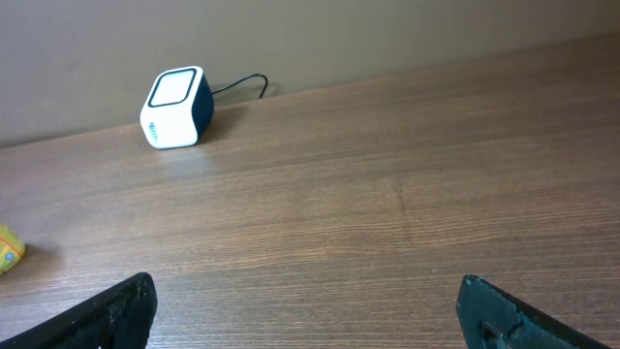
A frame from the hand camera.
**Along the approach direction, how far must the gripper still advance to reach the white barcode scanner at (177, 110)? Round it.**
15 inches.

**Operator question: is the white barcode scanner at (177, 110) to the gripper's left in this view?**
Yes.

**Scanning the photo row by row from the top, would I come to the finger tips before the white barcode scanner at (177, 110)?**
No.

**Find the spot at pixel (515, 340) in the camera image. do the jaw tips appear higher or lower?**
Higher.

